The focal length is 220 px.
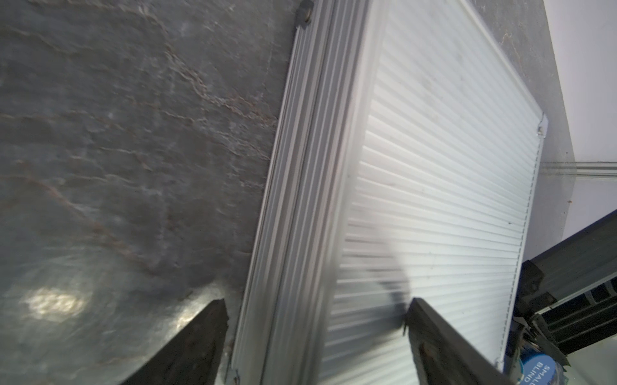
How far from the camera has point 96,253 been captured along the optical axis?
0.086 metres

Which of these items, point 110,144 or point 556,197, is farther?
point 556,197

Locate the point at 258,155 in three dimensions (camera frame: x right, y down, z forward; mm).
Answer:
(-29, -18, 117)

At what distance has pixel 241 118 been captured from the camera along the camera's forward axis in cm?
11.1

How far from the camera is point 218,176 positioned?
0.353ft

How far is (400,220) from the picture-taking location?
89 mm

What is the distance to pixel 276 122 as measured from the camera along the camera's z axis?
0.397 feet

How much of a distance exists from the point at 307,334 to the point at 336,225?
3.5 centimetres

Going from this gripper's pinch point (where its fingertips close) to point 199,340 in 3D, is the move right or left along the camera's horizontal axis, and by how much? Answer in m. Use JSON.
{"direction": "left", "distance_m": 0.038}

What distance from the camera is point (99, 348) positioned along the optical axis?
0.090 meters

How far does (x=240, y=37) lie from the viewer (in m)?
0.107

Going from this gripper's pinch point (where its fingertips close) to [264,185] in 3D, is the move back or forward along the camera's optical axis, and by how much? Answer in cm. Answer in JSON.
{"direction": "forward", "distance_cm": 2.5}

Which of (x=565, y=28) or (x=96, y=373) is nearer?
(x=96, y=373)

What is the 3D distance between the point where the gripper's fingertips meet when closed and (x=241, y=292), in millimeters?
46

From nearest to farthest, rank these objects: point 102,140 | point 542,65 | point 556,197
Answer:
point 102,140 → point 542,65 → point 556,197

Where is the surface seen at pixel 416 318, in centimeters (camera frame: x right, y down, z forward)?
(4.2, 4.8, 8.6)

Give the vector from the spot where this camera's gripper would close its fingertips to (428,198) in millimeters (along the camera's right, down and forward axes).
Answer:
(53, -47, 3)

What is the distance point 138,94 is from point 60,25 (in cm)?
2.8

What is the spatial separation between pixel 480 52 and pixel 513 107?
0.058 metres

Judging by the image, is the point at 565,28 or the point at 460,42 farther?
the point at 565,28

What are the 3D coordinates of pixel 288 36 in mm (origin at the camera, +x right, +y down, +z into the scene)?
(-13, -80, 120)

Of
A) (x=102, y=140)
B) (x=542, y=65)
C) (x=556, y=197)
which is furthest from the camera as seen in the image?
(x=556, y=197)

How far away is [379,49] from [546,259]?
1.122 ft

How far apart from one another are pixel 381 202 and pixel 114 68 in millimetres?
115

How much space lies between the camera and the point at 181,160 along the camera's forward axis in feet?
0.323

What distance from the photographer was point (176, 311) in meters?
0.103

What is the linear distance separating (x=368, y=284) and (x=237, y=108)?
97mm
